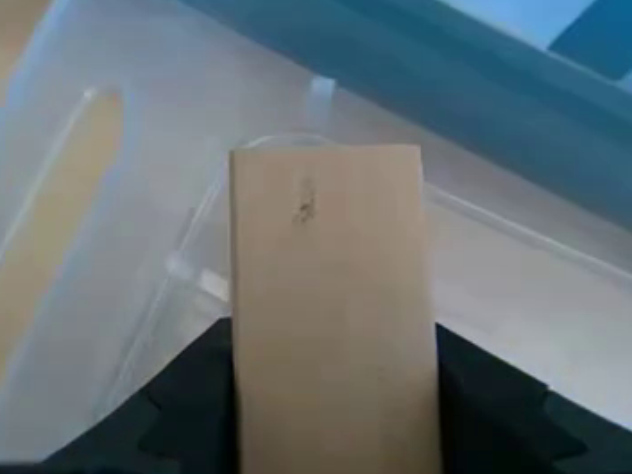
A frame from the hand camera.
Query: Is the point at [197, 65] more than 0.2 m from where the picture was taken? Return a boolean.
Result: false
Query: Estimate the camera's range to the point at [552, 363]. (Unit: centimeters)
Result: 13.9 cm
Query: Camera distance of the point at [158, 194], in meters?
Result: 0.134 m
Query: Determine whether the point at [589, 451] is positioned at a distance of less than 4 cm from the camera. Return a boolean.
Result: false
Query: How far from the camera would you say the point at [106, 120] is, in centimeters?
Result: 13.7 cm
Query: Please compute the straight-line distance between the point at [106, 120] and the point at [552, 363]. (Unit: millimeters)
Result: 120 mm
